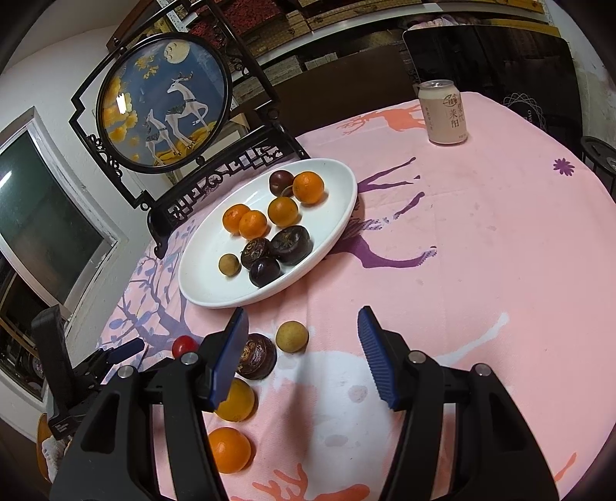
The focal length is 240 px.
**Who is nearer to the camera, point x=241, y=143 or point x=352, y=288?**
Point x=352, y=288 is closer.

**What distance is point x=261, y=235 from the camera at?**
Close to 30.4 cm.

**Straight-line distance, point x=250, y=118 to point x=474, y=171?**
They're about 114.0 cm apart.

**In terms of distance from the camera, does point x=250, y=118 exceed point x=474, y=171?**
yes

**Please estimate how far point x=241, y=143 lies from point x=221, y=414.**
They're about 45.6 cm apart.

